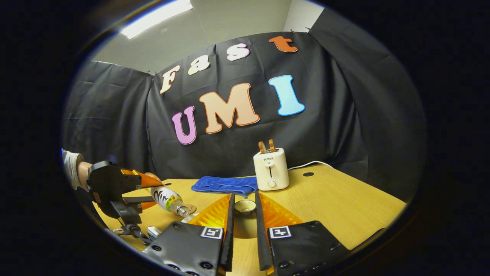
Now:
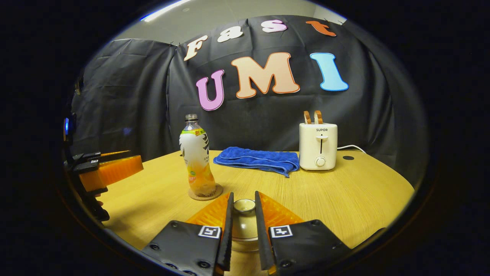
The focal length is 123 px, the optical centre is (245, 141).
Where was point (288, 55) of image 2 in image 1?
[248, 85]
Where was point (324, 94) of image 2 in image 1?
[281, 119]
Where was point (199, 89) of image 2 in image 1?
[175, 124]
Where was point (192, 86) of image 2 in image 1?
[169, 121]
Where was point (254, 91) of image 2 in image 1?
[220, 126]
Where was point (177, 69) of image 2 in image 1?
[154, 103]
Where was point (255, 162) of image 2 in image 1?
[221, 188]
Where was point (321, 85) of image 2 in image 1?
[279, 111]
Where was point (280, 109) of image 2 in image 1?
[243, 139]
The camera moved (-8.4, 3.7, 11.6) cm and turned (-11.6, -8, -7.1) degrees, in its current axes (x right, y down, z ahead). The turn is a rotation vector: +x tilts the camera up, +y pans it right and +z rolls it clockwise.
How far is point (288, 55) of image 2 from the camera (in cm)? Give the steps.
Same point in image 1: (248, 85)
Lens distortion: too large to triangulate
Depth ≈ 55.1 cm
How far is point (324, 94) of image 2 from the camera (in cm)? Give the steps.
Same point in image 1: (281, 119)
Lens distortion: too large to triangulate
Depth ≈ 51.8 cm
